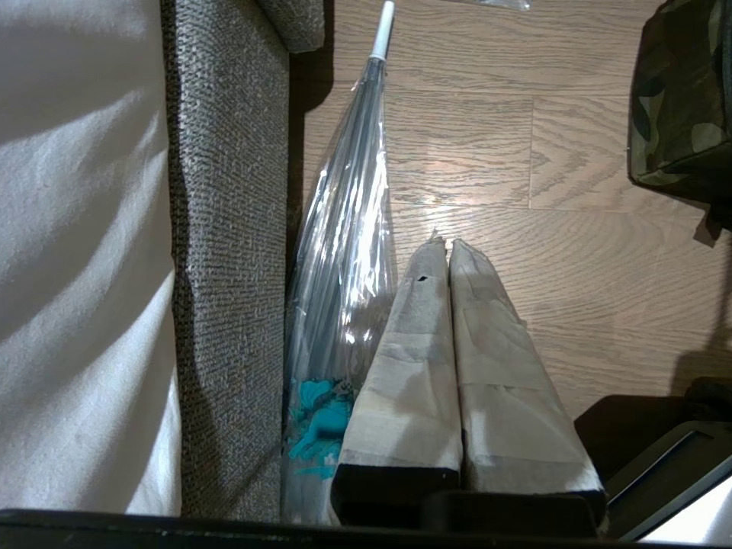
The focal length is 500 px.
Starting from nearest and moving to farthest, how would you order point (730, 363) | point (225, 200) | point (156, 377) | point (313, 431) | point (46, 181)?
point (46, 181)
point (156, 377)
point (225, 200)
point (313, 431)
point (730, 363)

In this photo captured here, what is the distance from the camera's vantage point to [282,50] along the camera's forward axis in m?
0.446

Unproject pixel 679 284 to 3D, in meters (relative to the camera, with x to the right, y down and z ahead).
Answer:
(0.367, 0.011, 0.557)

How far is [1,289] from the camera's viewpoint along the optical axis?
16.0cm

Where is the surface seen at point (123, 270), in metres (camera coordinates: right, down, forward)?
(-0.104, -0.002, 0.221)

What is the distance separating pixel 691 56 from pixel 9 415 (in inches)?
22.60

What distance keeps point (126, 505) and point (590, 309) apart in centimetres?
50.8

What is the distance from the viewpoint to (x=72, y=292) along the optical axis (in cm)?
19.1

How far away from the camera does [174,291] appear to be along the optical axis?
28.0 cm

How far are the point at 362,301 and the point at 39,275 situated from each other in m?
0.372

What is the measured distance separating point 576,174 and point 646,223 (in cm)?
9.9

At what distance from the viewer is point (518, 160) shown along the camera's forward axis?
574 mm

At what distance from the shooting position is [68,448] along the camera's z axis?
19.0 centimetres

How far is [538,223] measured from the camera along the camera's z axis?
0.573 m

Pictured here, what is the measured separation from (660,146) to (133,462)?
538 millimetres

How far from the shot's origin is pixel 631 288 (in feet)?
1.848

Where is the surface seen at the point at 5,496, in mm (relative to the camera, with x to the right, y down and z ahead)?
(-117, 72, 167)

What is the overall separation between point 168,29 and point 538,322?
47.2 centimetres

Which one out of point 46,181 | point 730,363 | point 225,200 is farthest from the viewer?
point 730,363

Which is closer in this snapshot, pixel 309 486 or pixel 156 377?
pixel 156 377

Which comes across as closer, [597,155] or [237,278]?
[237,278]

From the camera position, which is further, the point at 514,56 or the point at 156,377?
the point at 514,56

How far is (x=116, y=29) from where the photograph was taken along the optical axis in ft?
0.708
